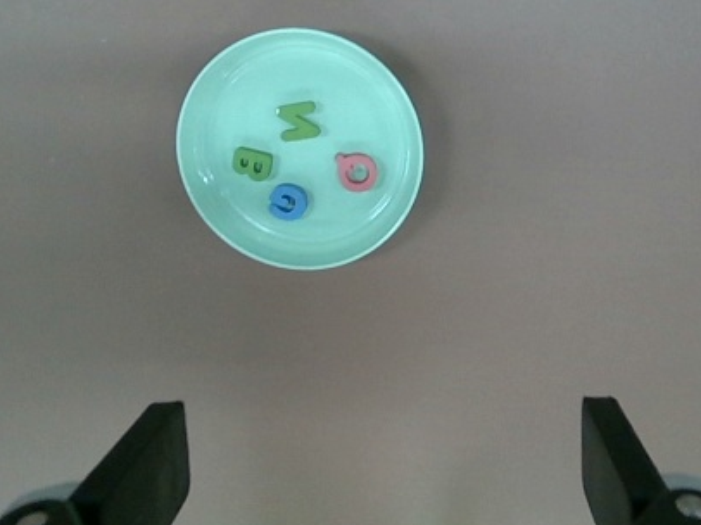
Determine the axial distance between the fingertips and the green plate @ [220, 113]. 39.3 centimetres in the pointing direction.
how far is the green plate @ [220, 113] off the gripper line vertically in the hand cam Move 5.9 centimetres up.
Compared with the jaws, is the green plate @ [220, 113] on the left or the right? Left for the green plate @ [220, 113].
